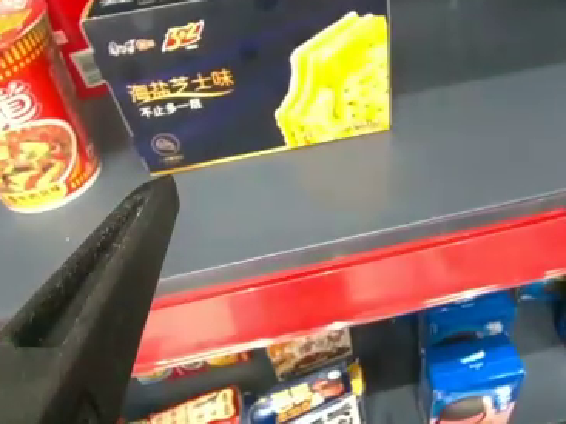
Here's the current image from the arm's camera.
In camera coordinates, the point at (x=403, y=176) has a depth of 0.301 m.
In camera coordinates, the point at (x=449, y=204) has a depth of 0.280 m.
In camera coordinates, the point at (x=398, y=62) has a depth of 0.388 m.
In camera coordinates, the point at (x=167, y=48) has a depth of 0.272 m.
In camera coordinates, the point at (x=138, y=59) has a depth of 0.275 m.
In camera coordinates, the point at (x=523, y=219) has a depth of 0.272 m.
